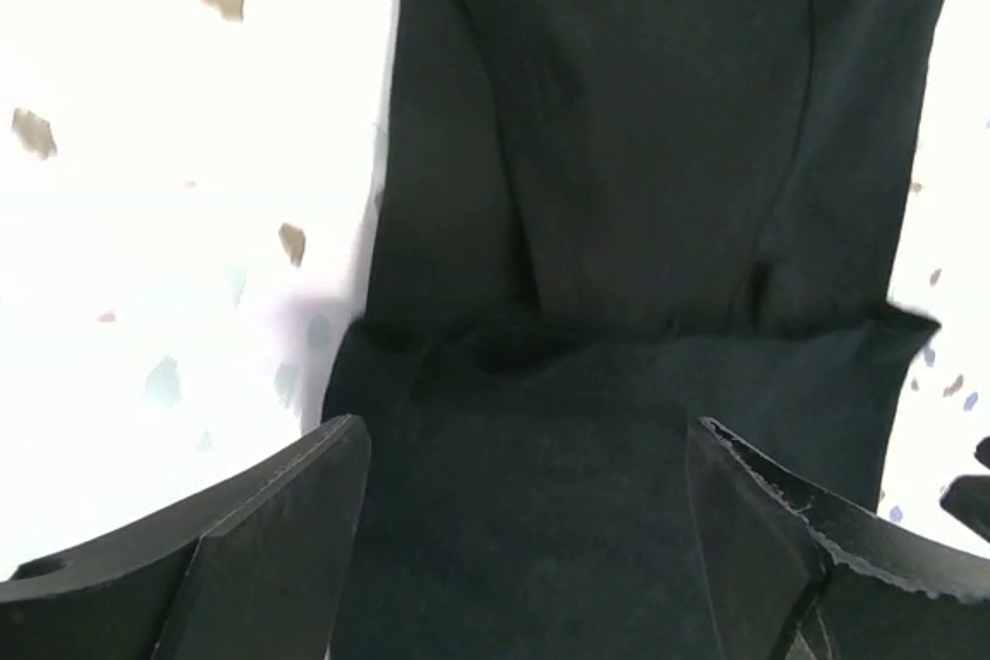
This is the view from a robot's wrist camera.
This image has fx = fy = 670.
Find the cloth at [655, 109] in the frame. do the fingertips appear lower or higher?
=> lower
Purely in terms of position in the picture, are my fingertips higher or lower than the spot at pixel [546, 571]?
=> higher
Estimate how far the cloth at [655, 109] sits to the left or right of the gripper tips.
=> 43 millimetres right
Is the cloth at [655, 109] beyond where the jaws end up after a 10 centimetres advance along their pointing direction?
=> yes
